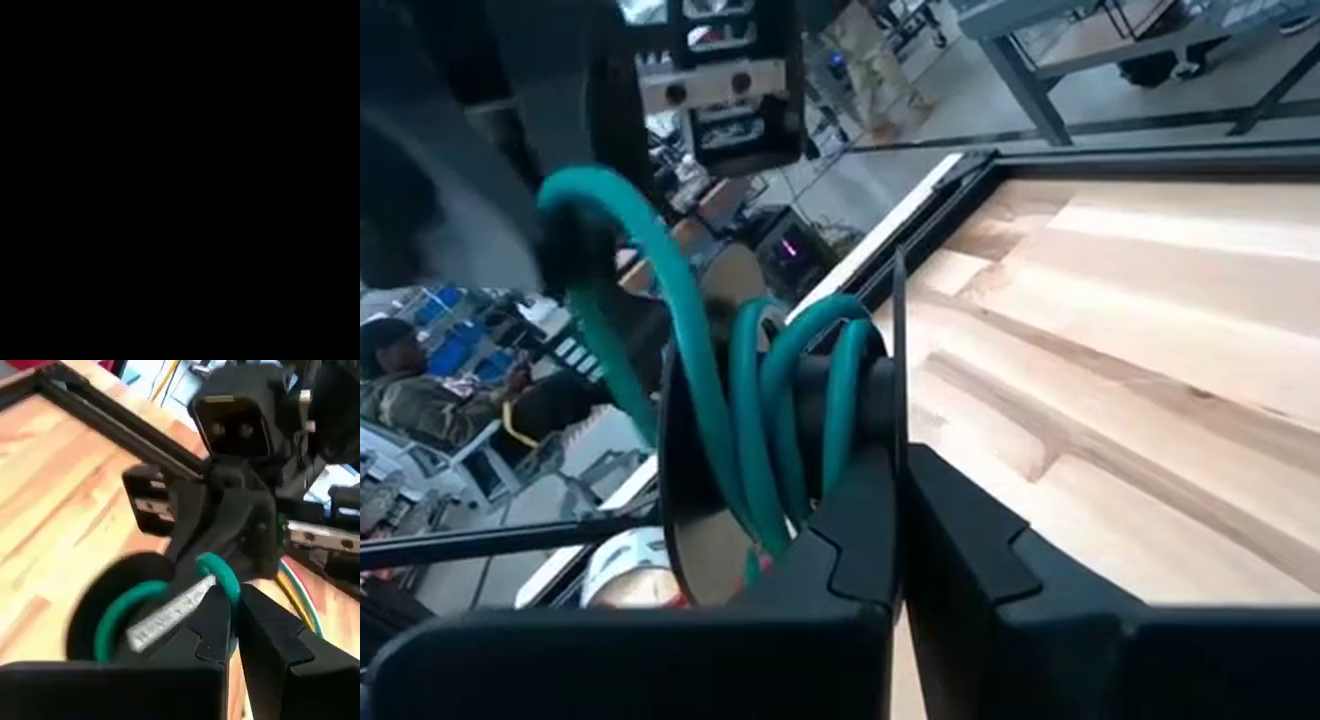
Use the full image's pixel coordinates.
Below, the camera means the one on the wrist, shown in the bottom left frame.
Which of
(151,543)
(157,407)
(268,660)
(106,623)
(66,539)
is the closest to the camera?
(268,660)

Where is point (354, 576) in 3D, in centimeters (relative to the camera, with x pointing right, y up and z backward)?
(10.0, -2.1, -17.9)

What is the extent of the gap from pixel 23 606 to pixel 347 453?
0.311 metres

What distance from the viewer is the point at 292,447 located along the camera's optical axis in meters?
0.199

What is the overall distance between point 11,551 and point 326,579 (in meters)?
0.497

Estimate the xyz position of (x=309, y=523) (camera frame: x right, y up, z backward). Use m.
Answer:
(0.073, 0.009, -0.180)

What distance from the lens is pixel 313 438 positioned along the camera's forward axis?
0.736ft

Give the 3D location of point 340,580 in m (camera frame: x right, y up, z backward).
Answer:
(0.094, -0.024, -0.183)

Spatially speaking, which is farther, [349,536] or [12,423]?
[12,423]

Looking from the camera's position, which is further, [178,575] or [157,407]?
[157,407]

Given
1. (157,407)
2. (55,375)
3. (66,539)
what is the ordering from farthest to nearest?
1. (157,407)
2. (55,375)
3. (66,539)

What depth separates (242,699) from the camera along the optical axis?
363mm

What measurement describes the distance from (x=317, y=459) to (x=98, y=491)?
29.8cm

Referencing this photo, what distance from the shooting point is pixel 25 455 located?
42.4cm

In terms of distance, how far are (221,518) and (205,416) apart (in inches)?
2.50

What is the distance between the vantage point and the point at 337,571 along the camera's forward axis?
0.185 meters

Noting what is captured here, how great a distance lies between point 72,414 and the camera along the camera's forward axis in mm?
513

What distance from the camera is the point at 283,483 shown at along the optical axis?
0.648ft

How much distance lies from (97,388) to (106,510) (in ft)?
0.802

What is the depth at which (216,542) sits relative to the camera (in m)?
0.171

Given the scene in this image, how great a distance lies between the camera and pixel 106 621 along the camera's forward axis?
13.1 centimetres

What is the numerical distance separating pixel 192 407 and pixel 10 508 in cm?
26.9
